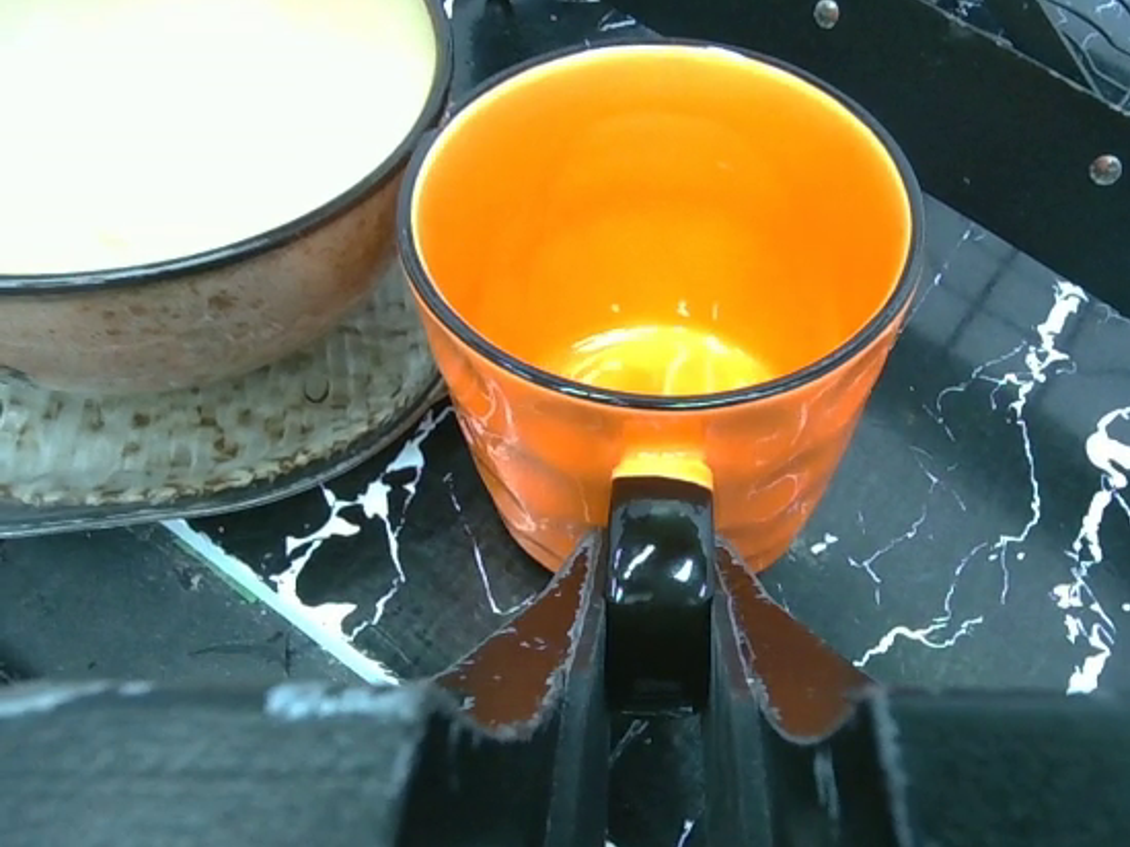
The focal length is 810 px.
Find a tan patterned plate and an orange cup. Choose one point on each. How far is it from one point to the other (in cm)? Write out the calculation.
Tan patterned plate: at (249, 440), depth ≈ 18.2 cm
Orange cup: at (660, 239), depth ≈ 18.3 cm
Gap across the image ≈ 10.4 cm
Depth gap = 18.3 − 18.2 = 0.1 cm
Distance = √(gap across the image² + depth gap²) = √(10.4² + 0.1²) = 10.4 cm
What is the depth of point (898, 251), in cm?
13.4
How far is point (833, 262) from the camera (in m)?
0.165
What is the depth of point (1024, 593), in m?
0.214
